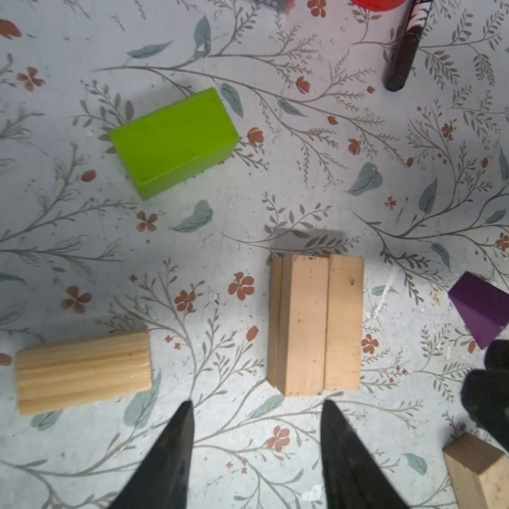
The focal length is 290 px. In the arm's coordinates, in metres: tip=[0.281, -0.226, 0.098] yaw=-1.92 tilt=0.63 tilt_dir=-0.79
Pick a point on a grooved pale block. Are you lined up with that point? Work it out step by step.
Grooved pale block: pixel (82, 372)
Spot straight below the gripper: (212, 356)
Error right in the picture: about -0.067 m
Error up in the picture: about 0.000 m
Picture right, in the arm's axes = (cos(yaw), sin(yaw)) = (cos(-1.92), sin(-1.92)) = (-0.342, -0.940)
Picture up, in the arm's axes = (-sin(yaw), cos(yaw)) = (0.940, -0.342)
Move = error right * picture right + error up * picture up = -0.067 * (-0.342, -0.940) + 0.000 * (0.940, -0.342) = (0.023, 0.063) m
Goal = tip + move = (0.281, -0.226) + (0.023, 0.063) = (0.304, -0.163) m
Distance to move = sqrt(0.023^2 + 0.063^2) = 0.067 m
Lined up (within 0.02 m)? 0.067 >= 0.02, so no
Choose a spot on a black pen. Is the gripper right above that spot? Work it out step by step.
Black pen: pixel (406, 43)
Spot straight below the gripper: (212, 356)
Error right in the picture: about 0.142 m
Error up in the picture: about 0.211 m
Picture right, in the arm's axes = (cos(yaw), sin(yaw)) = (cos(-1.92), sin(-1.92)) = (-0.342, -0.940)
Picture up, in the arm's axes = (-sin(yaw), cos(yaw)) = (0.940, -0.342)
Move = error right * picture right + error up * picture up = 0.142 * (-0.342, -0.940) + 0.211 * (0.940, -0.342) = (0.150, -0.206) m
Goal = tip + move = (0.281, -0.226) + (0.150, -0.206) = (0.431, -0.432) m
Distance to move = sqrt(0.150^2 + (-0.206)^2) = 0.255 m
Lined up (within 0.02 m)? 0.255 >= 0.02, so no
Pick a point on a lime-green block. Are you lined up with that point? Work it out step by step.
Lime-green block: pixel (172, 141)
Spot straight below the gripper: (212, 356)
Error right in the picture: about -0.026 m
Error up in the picture: about 0.111 m
Picture right, in the arm's axes = (cos(yaw), sin(yaw)) = (cos(-1.92), sin(-1.92)) = (-0.342, -0.940)
Picture up, in the arm's axes = (-sin(yaw), cos(yaw)) = (0.940, -0.342)
Move = error right * picture right + error up * picture up = -0.026 * (-0.342, -0.940) + 0.111 * (0.940, -0.342) = (0.113, -0.014) m
Goal = tip + move = (0.281, -0.226) + (0.113, -0.014) = (0.394, -0.240) m
Distance to move = sqrt(0.113^2 + (-0.014)^2) = 0.114 m
Lined up (within 0.02 m)? 0.114 >= 0.02, so no
